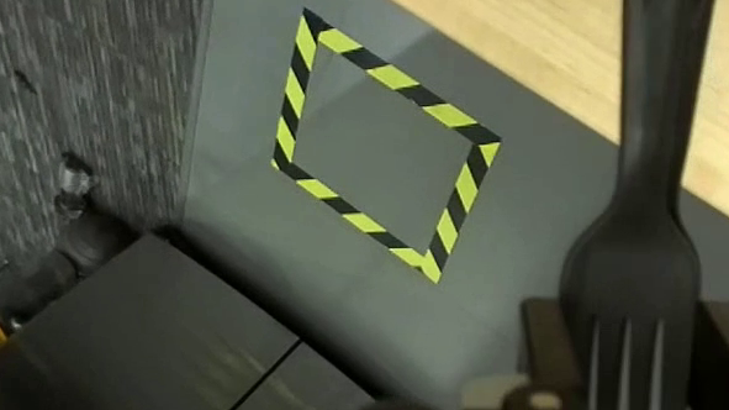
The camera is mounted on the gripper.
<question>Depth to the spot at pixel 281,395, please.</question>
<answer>220cm</answer>
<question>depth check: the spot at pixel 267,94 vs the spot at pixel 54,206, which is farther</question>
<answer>the spot at pixel 54,206</answer>
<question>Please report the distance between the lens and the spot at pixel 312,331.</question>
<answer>246cm</answer>
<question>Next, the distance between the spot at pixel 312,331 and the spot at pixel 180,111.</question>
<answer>66cm</answer>
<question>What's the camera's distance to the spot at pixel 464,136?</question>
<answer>181cm</answer>
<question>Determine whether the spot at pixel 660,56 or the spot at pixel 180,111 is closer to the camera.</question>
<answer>the spot at pixel 660,56</answer>
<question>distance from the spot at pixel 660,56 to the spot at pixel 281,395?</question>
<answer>211cm</answer>
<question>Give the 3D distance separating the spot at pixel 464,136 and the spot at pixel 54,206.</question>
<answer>164cm</answer>
